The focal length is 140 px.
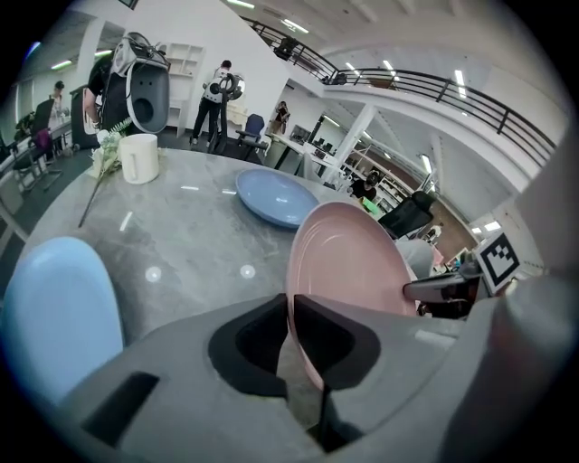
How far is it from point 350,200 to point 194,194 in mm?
752

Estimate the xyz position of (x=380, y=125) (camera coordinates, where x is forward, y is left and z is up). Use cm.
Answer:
(336.0, -297.8, 334.5)

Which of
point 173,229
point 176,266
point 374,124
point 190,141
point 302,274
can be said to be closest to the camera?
point 302,274

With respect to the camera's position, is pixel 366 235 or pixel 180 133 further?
pixel 180 133

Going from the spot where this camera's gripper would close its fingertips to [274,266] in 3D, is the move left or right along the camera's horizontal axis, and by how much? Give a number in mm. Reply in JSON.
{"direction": "left", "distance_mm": 34}

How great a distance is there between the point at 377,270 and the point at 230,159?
1.771 ft

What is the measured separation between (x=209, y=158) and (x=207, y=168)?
81mm

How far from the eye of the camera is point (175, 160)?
1.024 ft

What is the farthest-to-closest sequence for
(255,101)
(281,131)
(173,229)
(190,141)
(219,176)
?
(281,131) > (255,101) > (190,141) > (219,176) > (173,229)

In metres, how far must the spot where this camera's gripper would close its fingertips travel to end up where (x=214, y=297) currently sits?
0.12

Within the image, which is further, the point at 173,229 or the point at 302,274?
the point at 173,229

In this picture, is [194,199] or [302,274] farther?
[194,199]

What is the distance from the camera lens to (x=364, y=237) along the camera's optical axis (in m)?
0.19

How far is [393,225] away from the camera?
4.446ft

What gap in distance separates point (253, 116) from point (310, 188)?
3.29 metres

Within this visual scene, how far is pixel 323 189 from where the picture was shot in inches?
25.76

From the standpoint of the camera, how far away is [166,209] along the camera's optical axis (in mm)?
205

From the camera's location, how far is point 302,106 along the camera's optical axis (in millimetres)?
4622

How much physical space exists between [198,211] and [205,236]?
0.07m

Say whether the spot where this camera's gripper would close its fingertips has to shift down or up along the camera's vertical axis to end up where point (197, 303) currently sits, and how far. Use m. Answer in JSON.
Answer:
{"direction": "down", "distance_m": 0.043}

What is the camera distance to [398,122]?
2.75 meters

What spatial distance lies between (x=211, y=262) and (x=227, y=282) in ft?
0.13

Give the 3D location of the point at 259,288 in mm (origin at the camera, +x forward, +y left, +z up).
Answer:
(193, 45, -92)

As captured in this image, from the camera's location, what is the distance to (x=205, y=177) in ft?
1.04

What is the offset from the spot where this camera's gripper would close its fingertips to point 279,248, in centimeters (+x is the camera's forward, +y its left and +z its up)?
(15.7, 2.8, 1.2)

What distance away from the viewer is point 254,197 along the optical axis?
34.6 cm

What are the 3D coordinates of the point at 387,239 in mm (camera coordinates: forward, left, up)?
(190, -156, -19)
